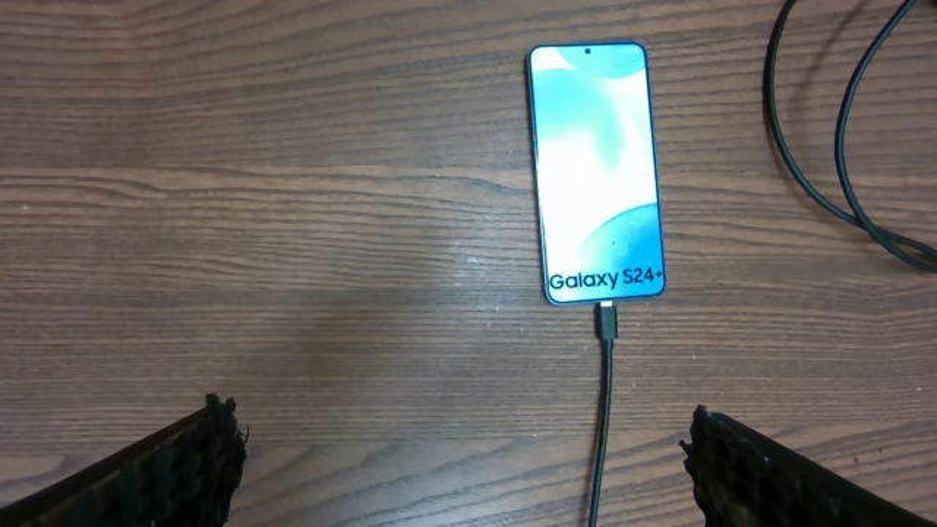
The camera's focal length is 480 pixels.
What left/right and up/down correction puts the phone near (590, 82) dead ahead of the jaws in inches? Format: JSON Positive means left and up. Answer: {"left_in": -2.9, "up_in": 1.7}
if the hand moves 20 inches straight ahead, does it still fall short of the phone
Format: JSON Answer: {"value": false}
